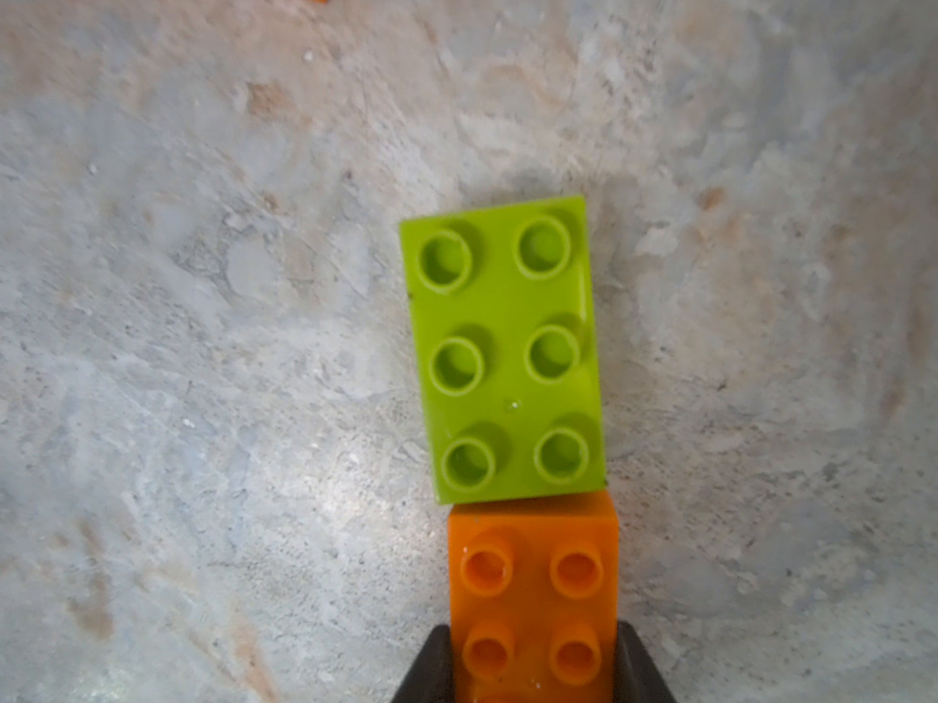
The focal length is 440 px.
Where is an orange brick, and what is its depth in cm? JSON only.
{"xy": [530, 588], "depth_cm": 8.1}
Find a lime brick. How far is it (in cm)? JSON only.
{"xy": [504, 346], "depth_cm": 7.6}
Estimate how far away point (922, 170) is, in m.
0.089
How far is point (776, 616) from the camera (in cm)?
10.2
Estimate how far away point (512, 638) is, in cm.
8.1
